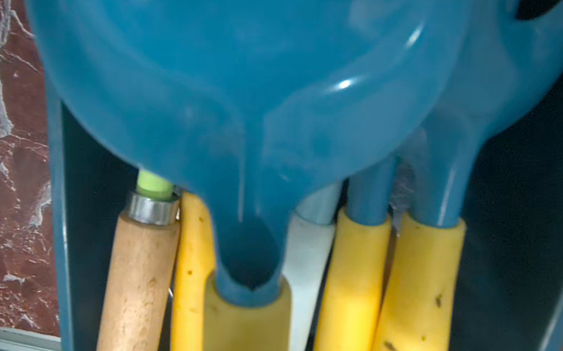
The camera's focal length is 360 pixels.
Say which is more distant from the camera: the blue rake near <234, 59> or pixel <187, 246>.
pixel <187, 246>

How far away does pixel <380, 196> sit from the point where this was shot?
12.2 centimetres

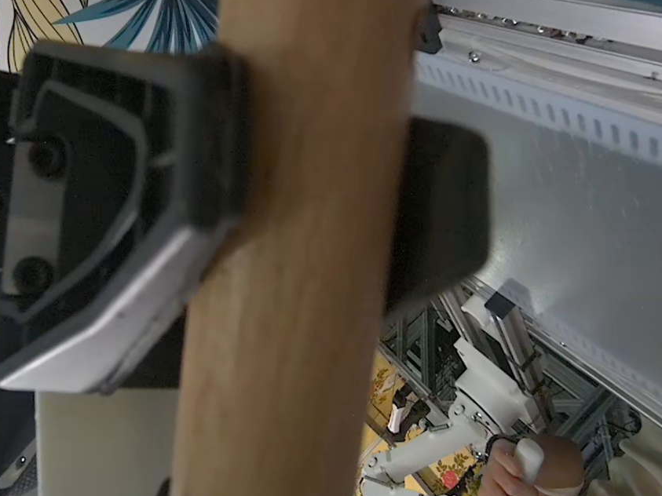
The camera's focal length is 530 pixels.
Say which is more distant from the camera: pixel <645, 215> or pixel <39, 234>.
pixel <645, 215>

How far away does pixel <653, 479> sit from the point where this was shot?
118.4 centimetres

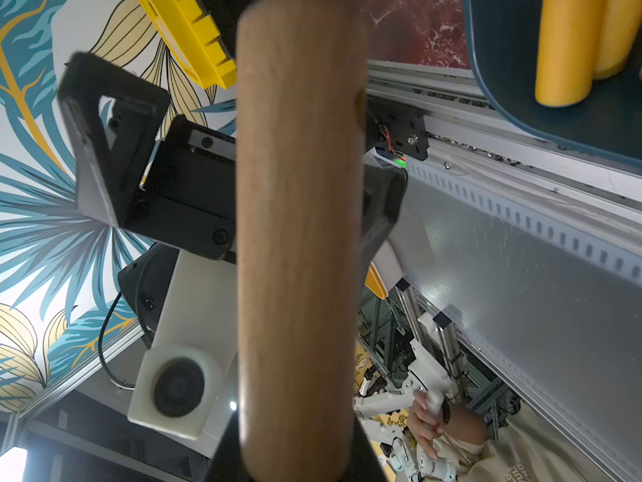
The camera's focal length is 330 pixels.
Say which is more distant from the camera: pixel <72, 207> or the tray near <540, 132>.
pixel <72, 207>

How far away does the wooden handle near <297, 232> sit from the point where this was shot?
5.4 centimetres

